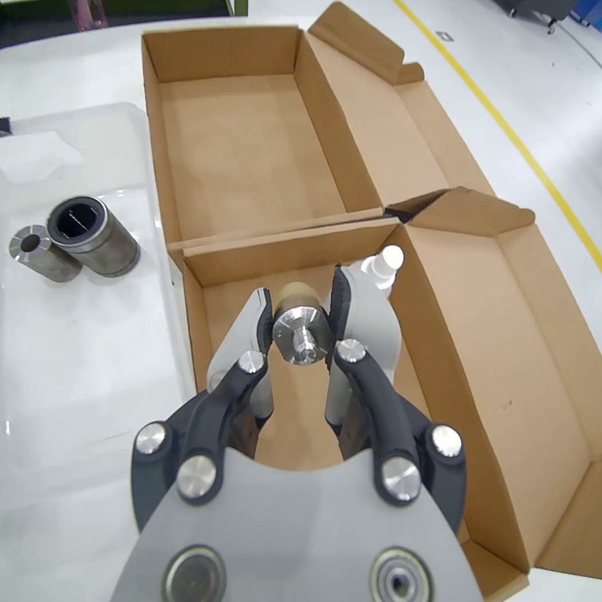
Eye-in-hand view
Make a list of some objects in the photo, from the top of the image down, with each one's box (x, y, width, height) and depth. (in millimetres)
- brown cardboard box: [143, 3, 349, 254], 369 mm
- small metal cylinder: [47, 197, 93, 80], 246 mm
- small metal cylinder: [9, 225, 73, 57], 238 mm
- white plastic bottle: [351, 245, 53, 53], 177 mm

